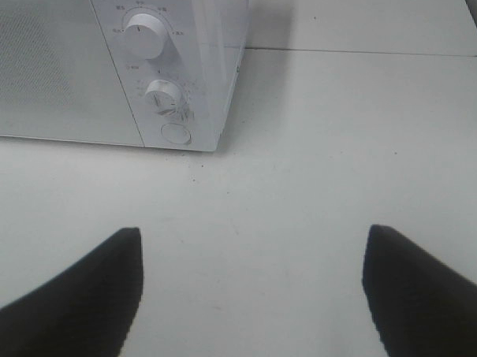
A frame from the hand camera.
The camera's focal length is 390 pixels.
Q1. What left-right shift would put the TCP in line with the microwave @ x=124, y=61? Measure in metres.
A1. It's 0.120 m to the left.

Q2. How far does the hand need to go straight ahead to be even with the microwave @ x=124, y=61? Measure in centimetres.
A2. Estimated 30.1 cm.

